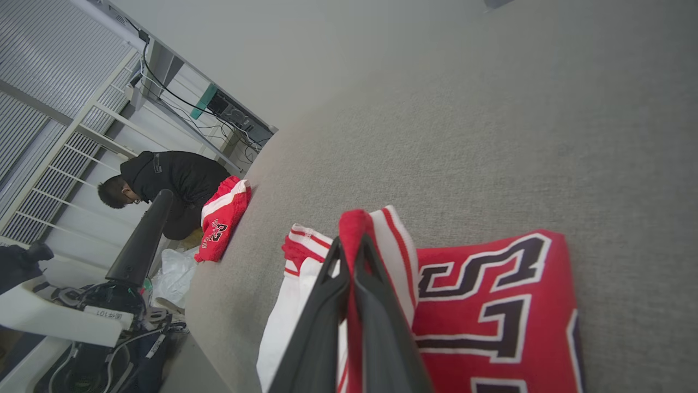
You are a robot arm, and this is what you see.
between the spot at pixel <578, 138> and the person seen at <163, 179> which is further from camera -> The person seen at <163, 179>.
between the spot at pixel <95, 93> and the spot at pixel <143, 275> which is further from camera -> The spot at pixel <95, 93>.
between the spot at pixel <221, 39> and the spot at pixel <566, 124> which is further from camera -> The spot at pixel <221, 39>.
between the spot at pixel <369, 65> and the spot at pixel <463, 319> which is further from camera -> The spot at pixel <369, 65>.
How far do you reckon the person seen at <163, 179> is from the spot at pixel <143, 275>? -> Roughly 1906 millimetres.
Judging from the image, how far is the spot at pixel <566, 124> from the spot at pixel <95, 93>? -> Roughly 3061 millimetres.
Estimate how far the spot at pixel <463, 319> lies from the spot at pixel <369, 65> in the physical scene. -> Roughly 759 millimetres.
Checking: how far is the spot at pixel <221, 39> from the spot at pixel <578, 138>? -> Roughly 1021 millimetres.
